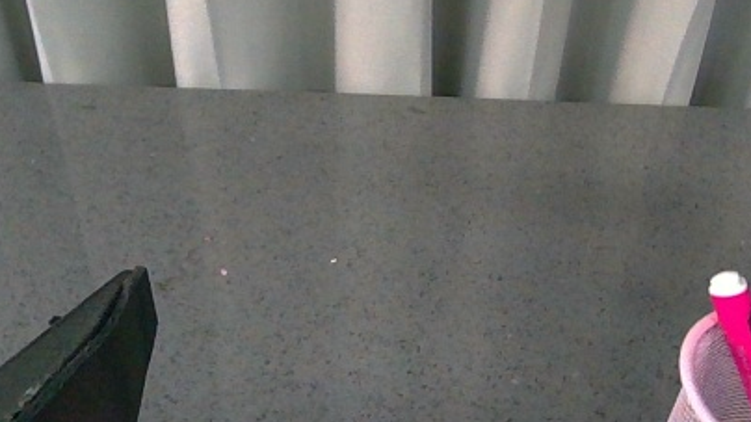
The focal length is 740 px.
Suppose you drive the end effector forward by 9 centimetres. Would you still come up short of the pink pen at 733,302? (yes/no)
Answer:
yes
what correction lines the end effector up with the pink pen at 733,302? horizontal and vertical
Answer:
Needs 11.6 centimetres to the right and 10.9 centimetres down to point at the pink pen at 733,302.
